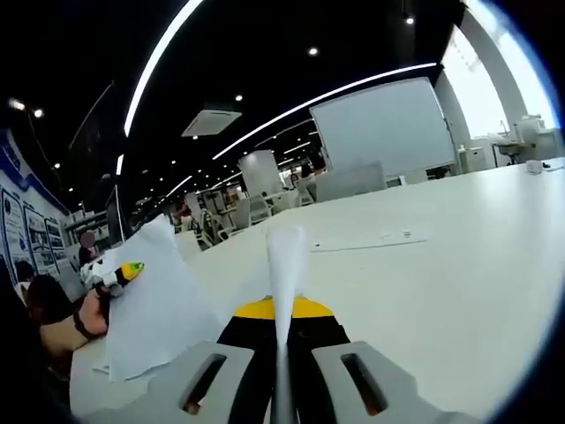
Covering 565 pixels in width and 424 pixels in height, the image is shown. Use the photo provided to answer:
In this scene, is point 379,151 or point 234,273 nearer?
point 234,273

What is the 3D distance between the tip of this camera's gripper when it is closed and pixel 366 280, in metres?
0.146

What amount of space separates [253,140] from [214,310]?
5.369m

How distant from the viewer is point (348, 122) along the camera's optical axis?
1.030m

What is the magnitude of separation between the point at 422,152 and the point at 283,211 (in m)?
0.978

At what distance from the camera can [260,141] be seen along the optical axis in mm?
5122

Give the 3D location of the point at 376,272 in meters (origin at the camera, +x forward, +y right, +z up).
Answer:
(0.233, 0.134, -0.083)

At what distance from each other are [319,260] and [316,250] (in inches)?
1.99

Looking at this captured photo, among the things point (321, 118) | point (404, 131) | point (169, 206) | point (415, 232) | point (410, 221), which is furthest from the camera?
point (169, 206)

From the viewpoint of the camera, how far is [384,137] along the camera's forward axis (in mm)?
962

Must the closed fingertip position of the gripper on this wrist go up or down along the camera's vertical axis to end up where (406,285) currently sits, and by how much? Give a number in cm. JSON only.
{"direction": "down", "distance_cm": 3.1}

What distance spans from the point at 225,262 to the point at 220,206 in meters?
4.833

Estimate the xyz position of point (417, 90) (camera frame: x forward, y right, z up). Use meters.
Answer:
(0.756, 0.865, 0.800)

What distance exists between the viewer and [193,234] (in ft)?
6.288

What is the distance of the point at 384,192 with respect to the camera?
0.745 metres

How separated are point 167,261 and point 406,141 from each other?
4.194 feet

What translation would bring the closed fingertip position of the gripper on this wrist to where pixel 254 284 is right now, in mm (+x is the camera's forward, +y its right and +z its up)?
(192, -63, -73)

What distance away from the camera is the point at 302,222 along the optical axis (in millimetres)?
702

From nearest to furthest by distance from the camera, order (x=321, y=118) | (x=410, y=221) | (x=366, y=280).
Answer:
1. (x=366, y=280)
2. (x=410, y=221)
3. (x=321, y=118)

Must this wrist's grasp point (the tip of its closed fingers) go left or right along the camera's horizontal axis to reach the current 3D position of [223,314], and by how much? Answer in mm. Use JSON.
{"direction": "left", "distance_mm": 101}

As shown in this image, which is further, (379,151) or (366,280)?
(379,151)

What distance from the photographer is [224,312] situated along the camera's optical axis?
0.250 metres

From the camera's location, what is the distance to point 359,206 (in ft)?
2.135

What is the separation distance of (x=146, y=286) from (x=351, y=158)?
118.6 cm

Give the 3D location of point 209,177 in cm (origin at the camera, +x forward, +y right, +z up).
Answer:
(504.5, -212.6, 106.3)

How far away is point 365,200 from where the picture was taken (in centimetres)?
71.5
